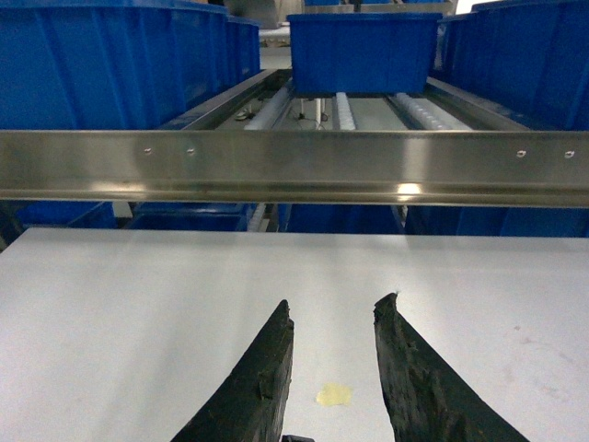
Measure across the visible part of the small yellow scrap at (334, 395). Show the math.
Actual span: about 3.3 cm
Endpoints: (317, 395), (352, 395)
Apparent span = 352 - 317 = 35 px
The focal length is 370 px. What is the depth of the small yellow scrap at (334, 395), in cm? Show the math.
Distance = focal length * actual span / apparent span = 370 * 3.3 / 35 = 34.9 cm
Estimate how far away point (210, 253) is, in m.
0.543
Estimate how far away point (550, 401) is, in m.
0.362
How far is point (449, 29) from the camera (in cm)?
91.1
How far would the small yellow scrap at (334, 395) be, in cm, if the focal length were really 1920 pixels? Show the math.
Distance = focal length * actual span / apparent span = 1920 * 3.3 / 35 = 181.0 cm
